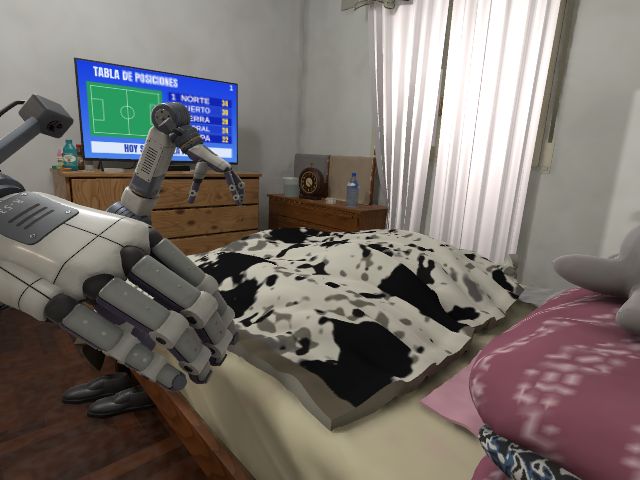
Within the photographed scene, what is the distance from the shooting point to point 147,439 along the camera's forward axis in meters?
1.428

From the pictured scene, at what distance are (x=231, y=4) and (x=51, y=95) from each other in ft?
5.200

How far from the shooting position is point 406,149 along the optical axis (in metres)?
2.820

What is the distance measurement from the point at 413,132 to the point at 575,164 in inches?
40.94

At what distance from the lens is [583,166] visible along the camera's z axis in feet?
6.921

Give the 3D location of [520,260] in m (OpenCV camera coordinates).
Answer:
(1.285, 0.131, 2.413)

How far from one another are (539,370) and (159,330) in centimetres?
51.2

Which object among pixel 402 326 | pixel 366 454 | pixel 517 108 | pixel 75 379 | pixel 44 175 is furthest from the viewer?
pixel 44 175

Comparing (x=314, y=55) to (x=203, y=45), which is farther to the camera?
(x=314, y=55)

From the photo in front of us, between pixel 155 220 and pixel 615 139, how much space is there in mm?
2752

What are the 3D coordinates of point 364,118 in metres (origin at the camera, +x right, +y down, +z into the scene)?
(0.380, -1.038, 3.216)

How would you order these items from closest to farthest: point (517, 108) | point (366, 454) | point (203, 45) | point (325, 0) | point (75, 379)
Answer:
point (366, 454), point (75, 379), point (517, 108), point (203, 45), point (325, 0)

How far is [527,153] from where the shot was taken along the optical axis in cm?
220.7

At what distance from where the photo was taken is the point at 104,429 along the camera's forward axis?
1.468m

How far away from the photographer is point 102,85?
2.364 metres

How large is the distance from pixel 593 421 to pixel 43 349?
2.422m

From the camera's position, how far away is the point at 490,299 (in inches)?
53.47

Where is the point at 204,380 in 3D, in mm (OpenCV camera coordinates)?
(-72, 88, 236)

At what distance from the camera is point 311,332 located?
103.6cm

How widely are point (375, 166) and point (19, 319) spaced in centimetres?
267.4

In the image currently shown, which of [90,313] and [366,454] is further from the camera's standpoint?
[366,454]

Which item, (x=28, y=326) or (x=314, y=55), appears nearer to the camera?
(x=28, y=326)

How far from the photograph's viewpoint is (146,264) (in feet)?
0.708
